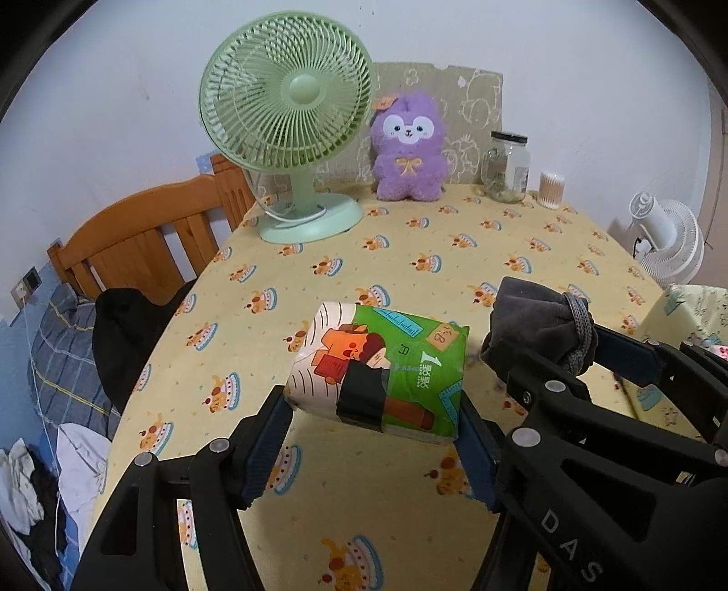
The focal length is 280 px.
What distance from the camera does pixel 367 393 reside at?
4.08 inches

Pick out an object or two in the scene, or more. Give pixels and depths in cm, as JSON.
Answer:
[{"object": "pouch", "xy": [533, 327], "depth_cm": 10.7}, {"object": "green-and-white tissue pack", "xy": [377, 368], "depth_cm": 11.1}, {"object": "yellow cloth", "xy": [409, 254], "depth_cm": 33.3}]

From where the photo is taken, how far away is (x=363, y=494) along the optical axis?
0.471 feet

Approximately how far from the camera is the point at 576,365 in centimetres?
9.6

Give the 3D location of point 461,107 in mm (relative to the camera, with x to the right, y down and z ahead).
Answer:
(194, -434, 432)

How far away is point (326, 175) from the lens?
541 mm

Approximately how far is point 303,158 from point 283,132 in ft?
0.16

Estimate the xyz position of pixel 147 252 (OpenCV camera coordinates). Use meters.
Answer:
(-0.613, -0.181, 0.589)

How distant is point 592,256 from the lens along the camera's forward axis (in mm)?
313

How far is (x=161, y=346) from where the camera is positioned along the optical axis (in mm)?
248

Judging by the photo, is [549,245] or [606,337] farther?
[549,245]

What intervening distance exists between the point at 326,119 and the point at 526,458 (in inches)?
13.65

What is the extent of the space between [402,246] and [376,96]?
0.35 m

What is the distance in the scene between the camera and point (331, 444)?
170 millimetres

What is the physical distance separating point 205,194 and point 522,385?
2.188ft

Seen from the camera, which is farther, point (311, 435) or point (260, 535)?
point (311, 435)

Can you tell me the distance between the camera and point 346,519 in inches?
5.20

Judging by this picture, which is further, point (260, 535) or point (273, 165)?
point (273, 165)
